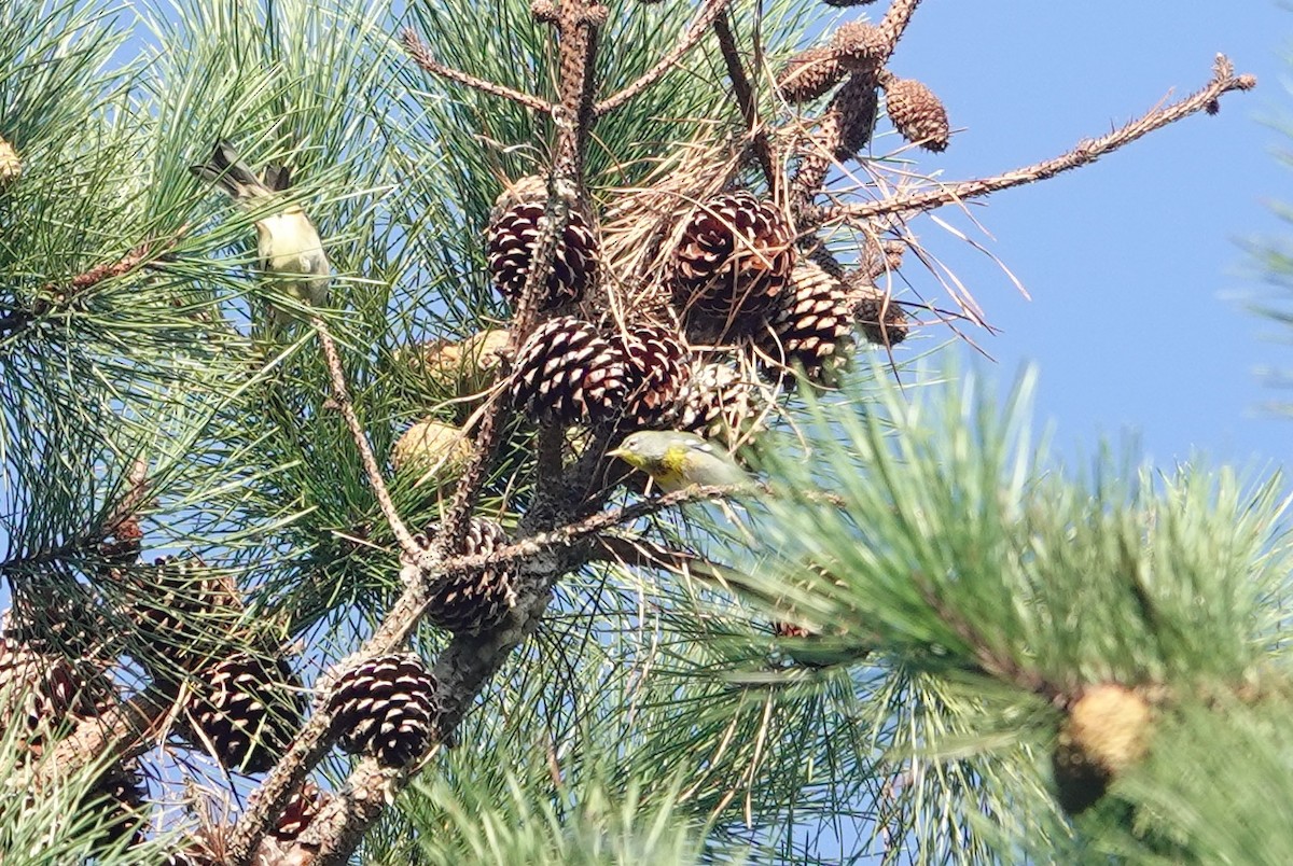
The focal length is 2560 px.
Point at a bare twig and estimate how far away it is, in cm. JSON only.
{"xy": [1045, 167], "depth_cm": 132.9}
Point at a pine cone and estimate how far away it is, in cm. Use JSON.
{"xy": [524, 238], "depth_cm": 130.9}
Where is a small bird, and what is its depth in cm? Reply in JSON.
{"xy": [274, 228], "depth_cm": 137.1}
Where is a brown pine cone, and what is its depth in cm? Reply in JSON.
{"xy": [733, 260], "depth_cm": 131.7}
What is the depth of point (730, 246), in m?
1.320
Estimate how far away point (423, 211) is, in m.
1.492
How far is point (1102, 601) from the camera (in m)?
0.837
